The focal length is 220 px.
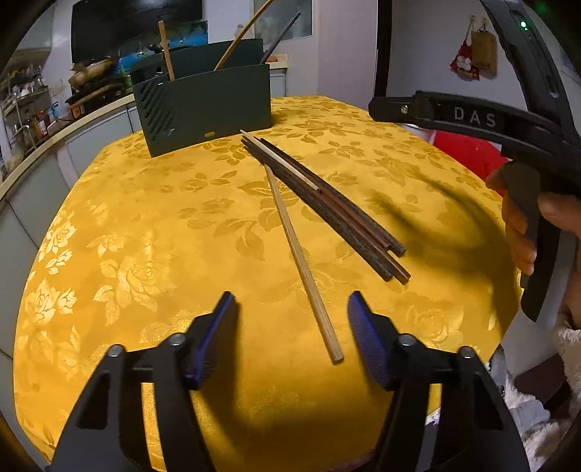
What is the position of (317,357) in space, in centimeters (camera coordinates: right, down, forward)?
(1.4, 6.0, 10.4)

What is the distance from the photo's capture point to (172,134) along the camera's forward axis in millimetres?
281

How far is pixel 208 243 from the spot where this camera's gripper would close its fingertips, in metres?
0.075

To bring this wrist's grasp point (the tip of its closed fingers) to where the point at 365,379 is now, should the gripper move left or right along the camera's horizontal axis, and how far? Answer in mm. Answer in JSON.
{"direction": "right", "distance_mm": 38}

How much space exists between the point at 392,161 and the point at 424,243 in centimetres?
14.8

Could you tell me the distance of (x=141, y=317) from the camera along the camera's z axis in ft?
0.380

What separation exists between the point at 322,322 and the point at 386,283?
0.052 meters

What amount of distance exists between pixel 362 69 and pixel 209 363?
1080 millimetres

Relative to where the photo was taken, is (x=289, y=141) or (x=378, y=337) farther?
(x=289, y=141)

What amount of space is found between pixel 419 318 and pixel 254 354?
0.098m

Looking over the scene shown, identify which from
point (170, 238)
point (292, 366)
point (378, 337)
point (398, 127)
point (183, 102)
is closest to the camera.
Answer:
point (378, 337)

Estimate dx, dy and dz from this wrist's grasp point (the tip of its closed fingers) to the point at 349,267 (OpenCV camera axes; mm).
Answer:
(39, -18, 13)

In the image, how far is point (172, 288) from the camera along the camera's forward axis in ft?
0.433

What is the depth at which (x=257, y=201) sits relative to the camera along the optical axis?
0.638 feet

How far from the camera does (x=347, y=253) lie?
5.98 inches

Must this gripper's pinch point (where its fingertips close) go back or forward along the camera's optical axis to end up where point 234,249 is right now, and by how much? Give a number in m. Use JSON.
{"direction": "forward", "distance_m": 0.025}

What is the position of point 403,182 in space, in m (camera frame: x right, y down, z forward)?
(0.127, -0.065, 0.221)

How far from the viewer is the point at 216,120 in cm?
29.7

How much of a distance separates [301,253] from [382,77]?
2.334 meters

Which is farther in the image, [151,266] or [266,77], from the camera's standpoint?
[266,77]

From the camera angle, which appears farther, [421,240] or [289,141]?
[289,141]

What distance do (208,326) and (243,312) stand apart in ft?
0.131

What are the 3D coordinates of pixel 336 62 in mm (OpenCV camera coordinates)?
(186, -711, 666)

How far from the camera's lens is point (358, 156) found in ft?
0.856

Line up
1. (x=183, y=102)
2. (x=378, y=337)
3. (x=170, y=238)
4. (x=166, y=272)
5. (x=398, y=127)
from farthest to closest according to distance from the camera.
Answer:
(x=398, y=127) → (x=183, y=102) → (x=170, y=238) → (x=166, y=272) → (x=378, y=337)

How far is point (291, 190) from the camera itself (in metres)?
0.206

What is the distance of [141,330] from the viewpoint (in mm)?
109
